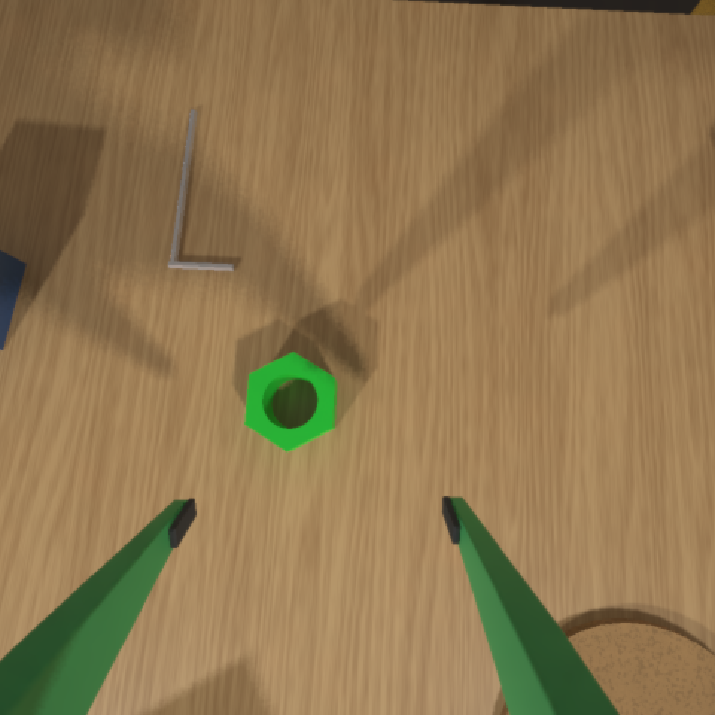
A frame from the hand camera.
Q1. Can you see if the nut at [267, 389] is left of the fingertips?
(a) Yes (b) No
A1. (a)

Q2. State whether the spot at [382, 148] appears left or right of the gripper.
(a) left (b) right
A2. (b)

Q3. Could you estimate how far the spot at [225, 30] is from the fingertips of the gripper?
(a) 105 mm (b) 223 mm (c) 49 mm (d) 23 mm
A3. (b)

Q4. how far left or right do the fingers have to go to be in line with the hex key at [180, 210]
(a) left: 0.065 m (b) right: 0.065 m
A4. (a)

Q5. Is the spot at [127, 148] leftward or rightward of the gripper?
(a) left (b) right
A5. (a)

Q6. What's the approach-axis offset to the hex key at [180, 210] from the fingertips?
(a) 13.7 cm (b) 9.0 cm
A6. (b)

